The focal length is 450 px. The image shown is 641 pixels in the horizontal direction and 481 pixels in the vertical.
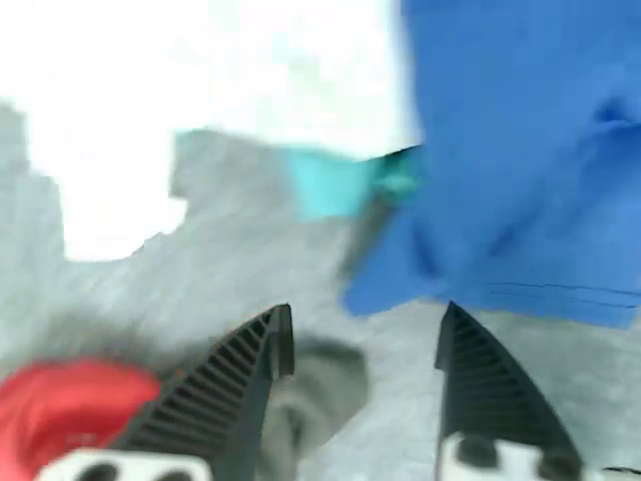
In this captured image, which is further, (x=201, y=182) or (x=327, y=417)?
(x=327, y=417)

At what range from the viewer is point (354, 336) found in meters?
0.242

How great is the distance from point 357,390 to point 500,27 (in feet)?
0.623

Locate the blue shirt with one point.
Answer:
(521, 150)

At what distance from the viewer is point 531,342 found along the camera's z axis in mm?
231

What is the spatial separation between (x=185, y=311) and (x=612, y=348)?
0.221 meters

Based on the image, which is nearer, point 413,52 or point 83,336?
point 413,52

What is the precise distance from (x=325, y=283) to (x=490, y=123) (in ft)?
0.358

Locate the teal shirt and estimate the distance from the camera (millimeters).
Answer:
[341,182], 215 millimeters

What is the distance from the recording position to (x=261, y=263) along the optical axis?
23.6 centimetres

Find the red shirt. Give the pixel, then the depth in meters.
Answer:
(70, 406), 0.232 meters

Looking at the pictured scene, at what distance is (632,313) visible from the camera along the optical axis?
218 millimetres

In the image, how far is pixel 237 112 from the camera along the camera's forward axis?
0.217 metres

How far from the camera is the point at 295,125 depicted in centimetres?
21.5

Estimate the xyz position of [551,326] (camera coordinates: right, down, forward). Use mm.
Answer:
(117, 42, 228)

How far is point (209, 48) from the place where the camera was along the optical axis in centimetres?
21.2

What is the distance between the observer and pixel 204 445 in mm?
82

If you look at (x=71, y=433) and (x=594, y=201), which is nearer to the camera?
(x=594, y=201)

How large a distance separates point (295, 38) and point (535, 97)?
10.9 centimetres

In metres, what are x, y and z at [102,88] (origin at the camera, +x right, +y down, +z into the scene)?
(-0.106, -0.075, 0.222)
